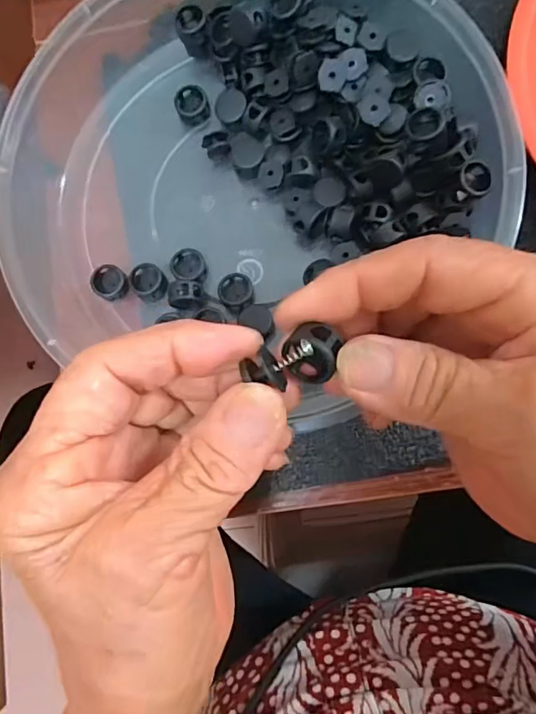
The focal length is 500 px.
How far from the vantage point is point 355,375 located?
0.14m

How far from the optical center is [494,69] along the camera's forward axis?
0.726 ft

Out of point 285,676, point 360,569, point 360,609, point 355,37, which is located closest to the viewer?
point 355,37

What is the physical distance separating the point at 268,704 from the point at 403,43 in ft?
1.17

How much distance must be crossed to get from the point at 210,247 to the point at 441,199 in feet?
0.38

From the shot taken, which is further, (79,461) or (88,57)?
(88,57)

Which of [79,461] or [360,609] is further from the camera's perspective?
[360,609]

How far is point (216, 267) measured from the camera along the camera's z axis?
256 millimetres

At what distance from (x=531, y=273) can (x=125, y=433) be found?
124 millimetres

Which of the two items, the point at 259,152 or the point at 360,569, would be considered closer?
the point at 259,152

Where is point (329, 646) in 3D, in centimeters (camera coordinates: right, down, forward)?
(3.6, 17.1, 28.7)

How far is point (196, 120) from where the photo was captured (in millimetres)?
269

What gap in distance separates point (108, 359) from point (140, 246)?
142 millimetres

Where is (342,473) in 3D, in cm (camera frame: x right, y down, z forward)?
(3.6, 5.6, 23.5)

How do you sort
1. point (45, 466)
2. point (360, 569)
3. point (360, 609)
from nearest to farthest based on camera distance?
point (45, 466), point (360, 609), point (360, 569)

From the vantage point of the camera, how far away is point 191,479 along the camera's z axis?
13.1cm

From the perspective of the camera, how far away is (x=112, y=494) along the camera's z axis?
0.13m

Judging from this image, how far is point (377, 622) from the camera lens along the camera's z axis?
295 mm

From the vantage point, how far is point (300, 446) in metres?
0.24

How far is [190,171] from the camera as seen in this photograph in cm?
26.7

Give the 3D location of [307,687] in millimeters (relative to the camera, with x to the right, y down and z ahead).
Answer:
(22, 183, 270)

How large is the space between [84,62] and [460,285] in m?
0.27
